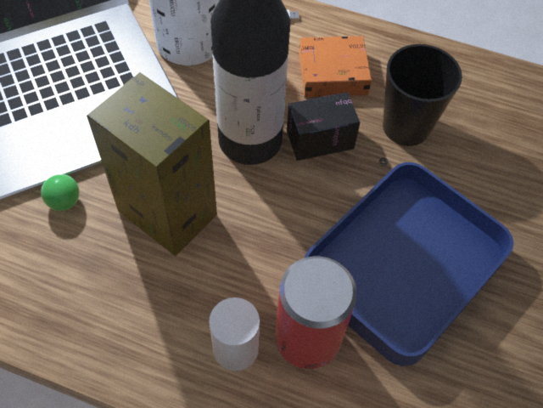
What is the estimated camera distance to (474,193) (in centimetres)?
76.7

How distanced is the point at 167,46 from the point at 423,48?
0.307m

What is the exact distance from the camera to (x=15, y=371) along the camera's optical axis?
0.659m

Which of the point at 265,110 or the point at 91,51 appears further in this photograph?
the point at 91,51

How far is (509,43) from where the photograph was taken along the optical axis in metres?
1.859

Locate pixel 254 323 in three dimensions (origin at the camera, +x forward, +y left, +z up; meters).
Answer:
(0.600, 0.016, -0.107)

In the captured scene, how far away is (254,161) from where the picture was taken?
30.38 inches

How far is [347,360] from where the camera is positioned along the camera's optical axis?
663mm

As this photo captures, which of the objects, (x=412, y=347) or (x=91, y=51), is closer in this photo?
(x=412, y=347)

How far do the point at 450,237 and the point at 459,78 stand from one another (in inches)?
6.77

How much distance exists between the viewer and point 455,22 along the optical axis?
189.5cm

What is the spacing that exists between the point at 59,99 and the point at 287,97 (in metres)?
0.274

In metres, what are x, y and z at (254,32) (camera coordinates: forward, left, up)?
(0.607, 0.016, 0.155)

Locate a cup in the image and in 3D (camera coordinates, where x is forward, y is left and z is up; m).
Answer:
(422,82), at (0.786, -0.176, 0.142)

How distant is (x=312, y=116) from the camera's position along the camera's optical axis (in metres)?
0.750

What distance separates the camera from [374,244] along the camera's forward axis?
726 millimetres

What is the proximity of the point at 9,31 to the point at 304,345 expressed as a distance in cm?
55.5

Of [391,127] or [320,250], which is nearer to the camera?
[320,250]

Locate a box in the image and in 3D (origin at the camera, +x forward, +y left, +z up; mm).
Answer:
[322, 126], at (744, -57, 86)
